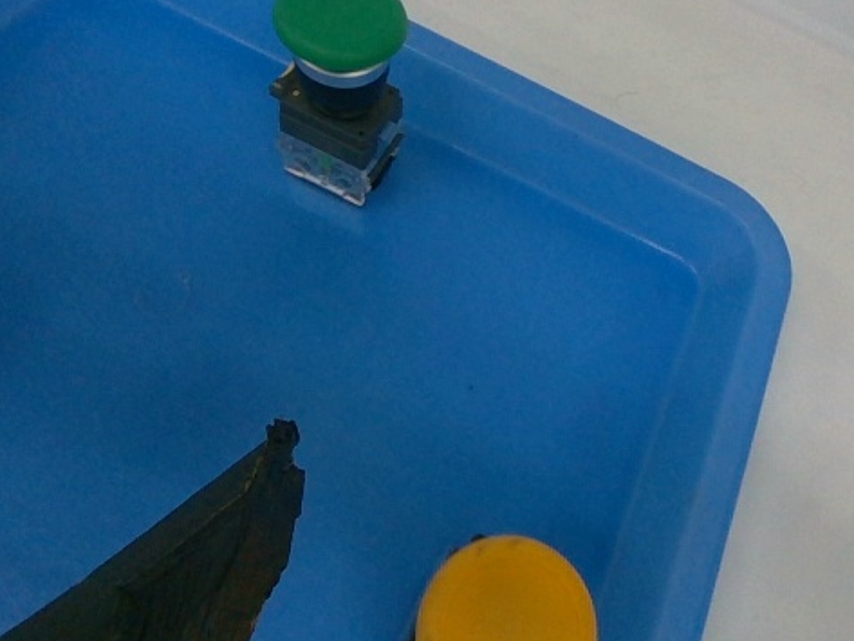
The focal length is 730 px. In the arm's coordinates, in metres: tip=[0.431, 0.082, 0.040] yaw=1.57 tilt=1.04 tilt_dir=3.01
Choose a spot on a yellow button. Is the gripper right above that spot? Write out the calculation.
Yellow button: at (504, 629)
Where the gripper would land: (508, 548)
Gap right in the picture ≈ 0.000 m
Gap up in the picture ≈ -0.016 m
Picture right, in the arm's axes = (cos(yaw), sin(yaw)) = (cos(1.57), sin(1.57)) = (0.001, 1.000)
Picture up, in the arm's axes = (-sin(yaw), cos(yaw)) = (-1.000, 0.001)
Move = gap right * picture right + gap up * picture up = 0.000 * (0.001, 1.000) + (-0.016) * (-1.000, 0.001) = (0.016, 0.000) m
Goal = tip + move = (0.431, 0.082) + (0.016, 0.000) = (0.447, 0.082) m
Distance to move = sqrt(0.016^2 + 0.000^2) = 0.016 m
Lined up (within 0.02 m)? 0.016 < 0.02, so yes
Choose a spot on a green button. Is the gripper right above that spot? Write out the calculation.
Green button: at (340, 20)
Where the gripper would land: (508, 548)
Gap right in the picture ≈ -0.056 m
Gap up in the picture ≈ 0.141 m
Picture right, in the arm's axes = (cos(yaw), sin(yaw)) = (cos(1.57), sin(1.57)) = (0.001, 1.000)
Picture up, in the arm's axes = (-sin(yaw), cos(yaw)) = (-1.000, 0.001)
Move = gap right * picture right + gap up * picture up = -0.056 * (0.001, 1.000) + 0.141 * (-1.000, 0.001) = (-0.141, -0.056) m
Goal = tip + move = (0.431, 0.082) + (-0.141, -0.056) = (0.290, 0.026) m
Distance to move = sqrt((-0.141)^2 + (-0.056)^2) = 0.152 m
Lined up (within 0.02 m)? 0.152 >= 0.02, so no
